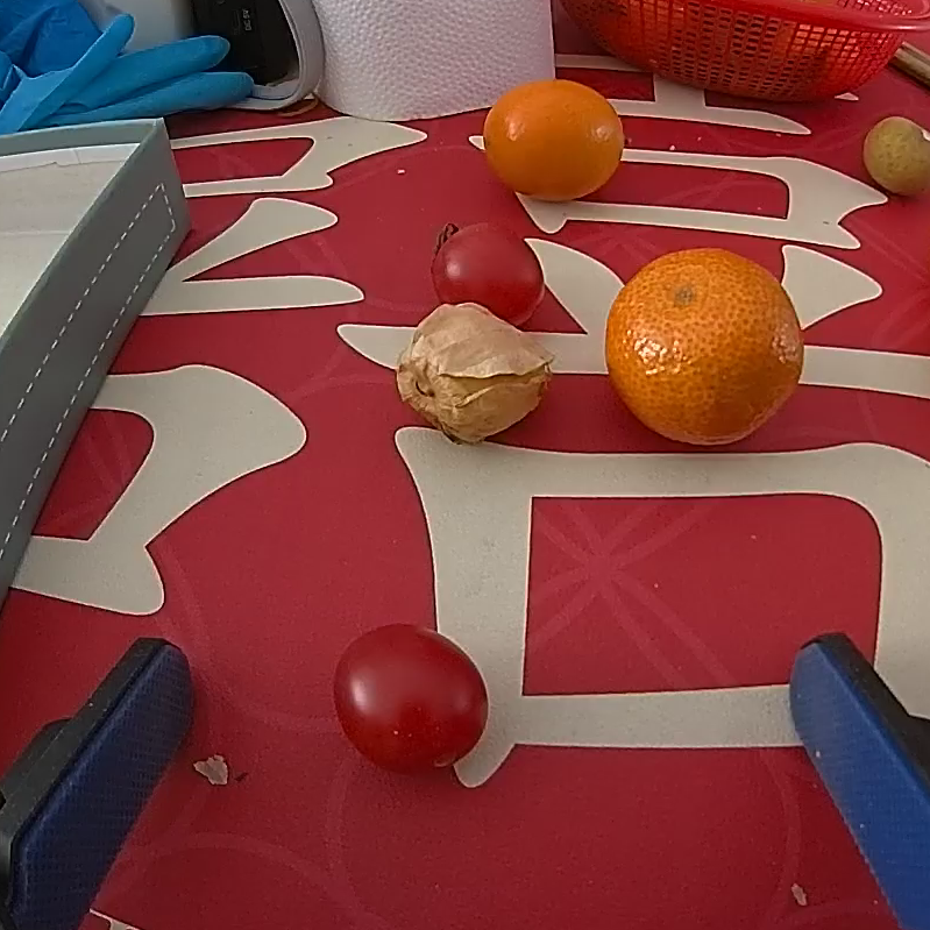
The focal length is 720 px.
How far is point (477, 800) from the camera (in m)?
0.101
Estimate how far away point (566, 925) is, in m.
0.089
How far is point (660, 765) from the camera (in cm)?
10.4
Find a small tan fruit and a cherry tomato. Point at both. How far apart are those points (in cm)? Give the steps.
Small tan fruit: at (903, 155), depth ~ 18.2 cm
Cherry tomato: at (405, 691), depth ~ 9.4 cm
Difference in the image plane ~ 18.7 cm
Depth difference = 18.2 - 9.4 = 8.8 cm
Distance = sqrt(difference in the image plane**2 + depth difference**2) = sqrt(18.7**2 + 8.8**2) = 20.7 cm
